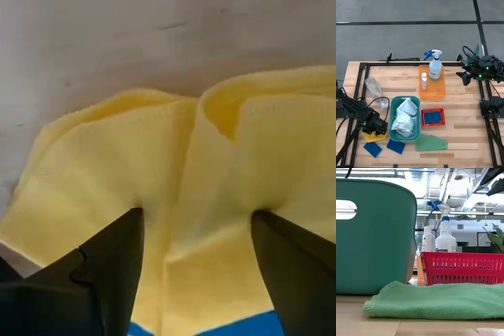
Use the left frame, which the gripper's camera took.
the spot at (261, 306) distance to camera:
12.5 centimetres
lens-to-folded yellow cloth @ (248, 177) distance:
9.6 centimetres
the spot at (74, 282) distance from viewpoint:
5.8 centimetres
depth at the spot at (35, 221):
11.3 centimetres
